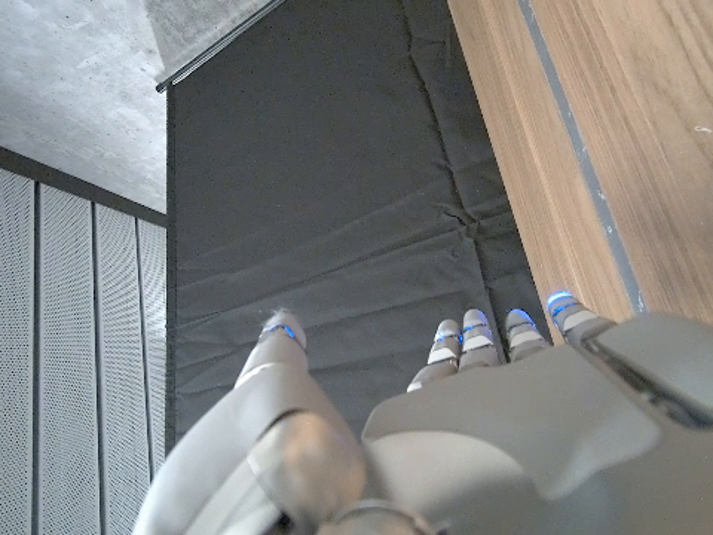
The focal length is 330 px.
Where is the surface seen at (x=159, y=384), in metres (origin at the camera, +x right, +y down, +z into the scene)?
(-0.904, 0.500, 1.585)

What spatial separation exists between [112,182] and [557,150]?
1.83 meters

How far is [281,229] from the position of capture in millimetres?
799

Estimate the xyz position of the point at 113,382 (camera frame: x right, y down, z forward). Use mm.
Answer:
(-987, 437, 1418)

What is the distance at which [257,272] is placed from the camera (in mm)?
802

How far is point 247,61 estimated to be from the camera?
975mm

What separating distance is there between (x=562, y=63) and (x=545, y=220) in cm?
15.9

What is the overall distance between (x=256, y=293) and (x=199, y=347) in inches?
7.40

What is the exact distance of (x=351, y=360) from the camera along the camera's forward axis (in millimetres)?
668

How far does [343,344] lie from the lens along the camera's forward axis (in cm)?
68.2

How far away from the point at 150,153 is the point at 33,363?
2.675ft

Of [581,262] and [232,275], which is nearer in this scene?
[581,262]

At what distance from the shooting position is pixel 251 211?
2.788 feet

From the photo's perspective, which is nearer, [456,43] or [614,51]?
[614,51]

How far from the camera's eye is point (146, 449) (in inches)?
57.06

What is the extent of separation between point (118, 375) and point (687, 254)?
70.01 inches

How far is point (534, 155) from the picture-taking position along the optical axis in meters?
0.34

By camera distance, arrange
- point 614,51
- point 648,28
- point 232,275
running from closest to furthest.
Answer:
point 648,28 < point 614,51 < point 232,275

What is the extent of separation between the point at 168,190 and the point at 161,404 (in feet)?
3.36

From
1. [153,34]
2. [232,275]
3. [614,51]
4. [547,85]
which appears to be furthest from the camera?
[153,34]

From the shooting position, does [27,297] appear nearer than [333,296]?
No

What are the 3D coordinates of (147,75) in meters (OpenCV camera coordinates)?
(-0.660, -0.562, 1.141)

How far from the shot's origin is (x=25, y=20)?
38.15 inches
